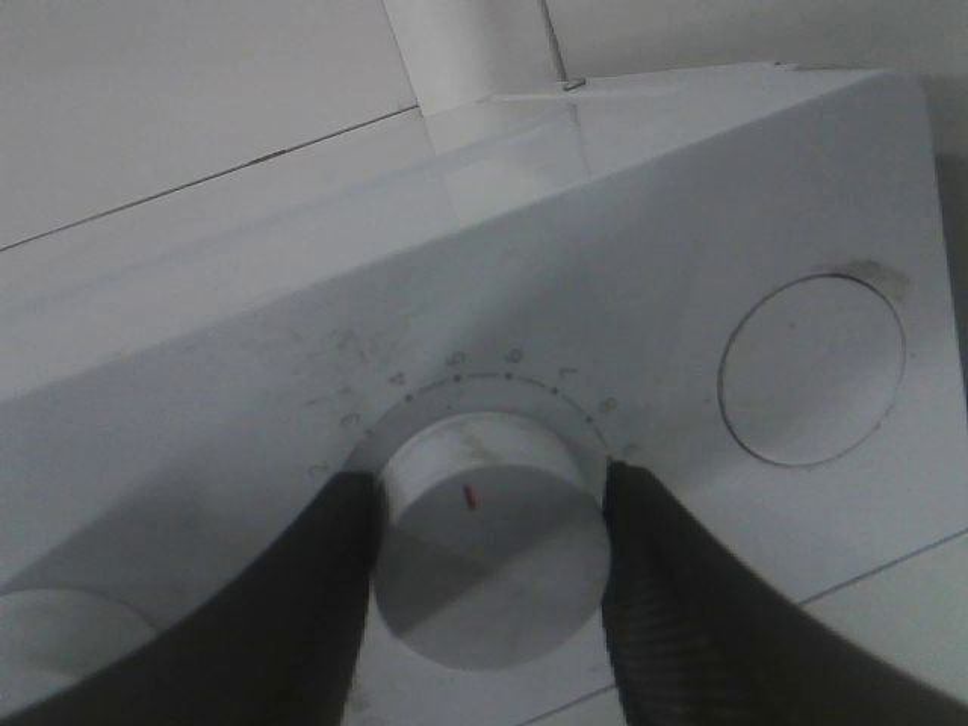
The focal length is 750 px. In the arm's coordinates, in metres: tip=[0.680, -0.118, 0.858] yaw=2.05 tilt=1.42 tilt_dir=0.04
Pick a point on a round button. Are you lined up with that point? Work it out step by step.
Round button: pixel (811, 369)
Spot straight below the gripper: (485, 529)
Gap right in the image ≈ -0.005 m, ignoring height (the point only appears right of the landing spot because of the viewpoint)
Gap up in the image ≈ -0.011 m, ignoring height (the point only appears above the landing spot because of the viewpoint)
Image right, in the arm's axes = (cos(yaw), sin(yaw)) = (cos(2.05), sin(2.05)) = (-0.461, 0.887)
Image up, in the arm's axes = (-sin(yaw), cos(yaw)) = (-0.887, -0.461)
Move = gap right * image right + gap up * image up = -0.005 * (-0.461, 0.887) + (-0.011) * (-0.887, -0.461) = (0.012, 0.001) m
New position = tip + move = (0.680, -0.118) + (0.012, 0.001) = (0.692, -0.117) m
Length of the move = sqrt(0.012^2 + 0.001^2) = 0.012 m
Lined up (within 0.02 m)? 0.012 < 0.02, so yes
